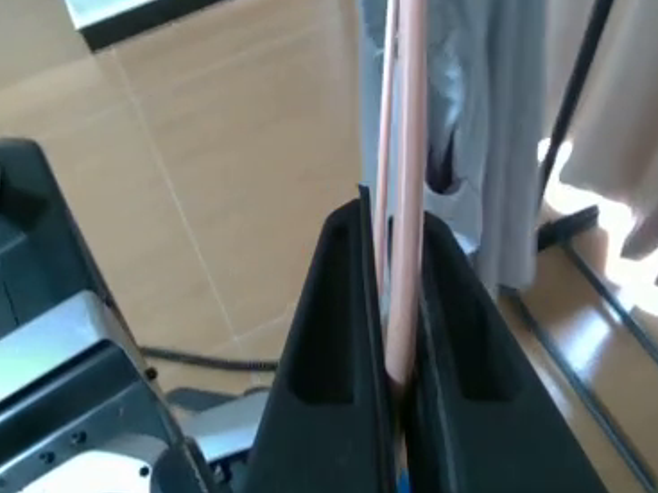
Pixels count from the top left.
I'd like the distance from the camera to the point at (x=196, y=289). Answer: 120.5 centimetres
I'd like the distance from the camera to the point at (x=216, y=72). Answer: 152.4 centimetres
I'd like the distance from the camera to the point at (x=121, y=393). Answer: 42.7 centimetres
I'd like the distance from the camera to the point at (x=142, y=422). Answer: 41.5 centimetres
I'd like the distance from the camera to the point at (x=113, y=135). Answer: 148.0 centimetres
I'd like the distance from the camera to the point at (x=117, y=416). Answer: 41.9 centimetres
